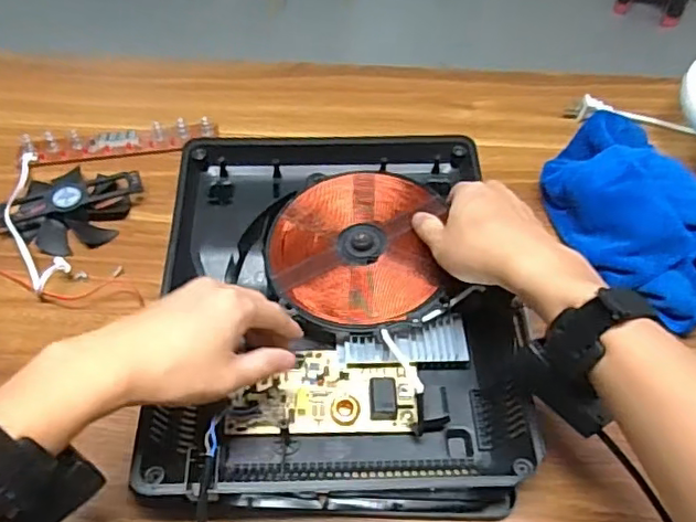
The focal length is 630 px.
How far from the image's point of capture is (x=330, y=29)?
2.503 meters

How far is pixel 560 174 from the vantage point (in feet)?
1.995

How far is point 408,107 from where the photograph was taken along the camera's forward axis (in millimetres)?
724

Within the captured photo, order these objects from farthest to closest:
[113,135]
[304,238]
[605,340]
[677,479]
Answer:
[113,135], [304,238], [605,340], [677,479]

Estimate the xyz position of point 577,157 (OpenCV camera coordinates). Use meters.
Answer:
(0.222, -0.097, 0.630)

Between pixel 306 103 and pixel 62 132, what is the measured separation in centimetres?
26.0

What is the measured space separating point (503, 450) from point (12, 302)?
0.431 metres

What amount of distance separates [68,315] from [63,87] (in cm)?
32.2

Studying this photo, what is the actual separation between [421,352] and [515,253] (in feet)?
0.411

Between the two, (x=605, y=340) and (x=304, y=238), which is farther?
(x=304, y=238)

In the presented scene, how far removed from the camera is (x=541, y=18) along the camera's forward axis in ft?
8.298

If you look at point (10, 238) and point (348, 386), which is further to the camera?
point (10, 238)

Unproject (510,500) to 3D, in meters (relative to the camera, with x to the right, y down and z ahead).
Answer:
(0.117, 0.173, 0.440)

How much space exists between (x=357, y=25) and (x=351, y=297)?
222.2 cm

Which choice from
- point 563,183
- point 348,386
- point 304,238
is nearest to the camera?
point 348,386

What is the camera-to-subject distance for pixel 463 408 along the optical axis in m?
0.476

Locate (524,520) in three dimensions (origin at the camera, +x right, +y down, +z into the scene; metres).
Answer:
(0.126, 0.186, 0.435)

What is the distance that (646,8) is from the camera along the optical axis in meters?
2.392

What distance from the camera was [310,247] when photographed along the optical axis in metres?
0.529

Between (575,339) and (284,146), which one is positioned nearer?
(575,339)

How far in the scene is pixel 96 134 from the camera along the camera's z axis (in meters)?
0.678

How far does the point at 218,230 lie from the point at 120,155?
17.3cm

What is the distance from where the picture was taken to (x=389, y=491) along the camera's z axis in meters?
0.442
